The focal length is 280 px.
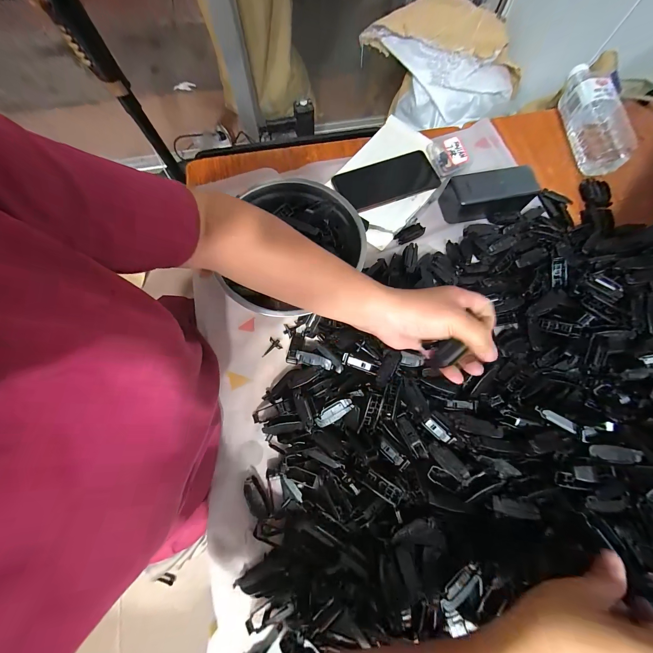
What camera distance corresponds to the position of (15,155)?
153 millimetres

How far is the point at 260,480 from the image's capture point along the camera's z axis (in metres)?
0.344

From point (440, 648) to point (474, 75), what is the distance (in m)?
1.172

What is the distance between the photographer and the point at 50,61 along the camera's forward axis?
62.5cm

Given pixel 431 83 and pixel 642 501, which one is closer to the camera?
pixel 642 501

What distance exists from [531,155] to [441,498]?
1.860ft

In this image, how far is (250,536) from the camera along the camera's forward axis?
0.325 m

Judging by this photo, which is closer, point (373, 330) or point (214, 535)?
point (373, 330)

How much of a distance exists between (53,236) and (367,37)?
1071 mm

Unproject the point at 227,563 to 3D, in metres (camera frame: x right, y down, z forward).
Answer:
(-0.114, 0.271, 0.317)

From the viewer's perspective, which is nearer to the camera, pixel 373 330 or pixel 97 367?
pixel 97 367

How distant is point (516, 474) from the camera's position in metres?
0.291

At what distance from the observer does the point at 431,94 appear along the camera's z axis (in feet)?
2.816

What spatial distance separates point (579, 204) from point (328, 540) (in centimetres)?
61.6

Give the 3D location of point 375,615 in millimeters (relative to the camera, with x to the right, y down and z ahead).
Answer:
(49, 284, 272)

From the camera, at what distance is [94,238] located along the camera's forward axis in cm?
19.5

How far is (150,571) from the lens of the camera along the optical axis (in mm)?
362

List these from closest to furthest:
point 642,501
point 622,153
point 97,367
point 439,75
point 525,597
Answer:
point 97,367, point 525,597, point 642,501, point 622,153, point 439,75

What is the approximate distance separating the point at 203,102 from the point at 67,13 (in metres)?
0.856

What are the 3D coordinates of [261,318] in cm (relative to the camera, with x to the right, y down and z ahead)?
(-9.0, -1.1, 38.7)

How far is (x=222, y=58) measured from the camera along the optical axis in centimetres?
106.6

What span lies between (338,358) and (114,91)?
892 millimetres

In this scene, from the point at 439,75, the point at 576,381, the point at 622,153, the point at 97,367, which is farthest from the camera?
the point at 439,75
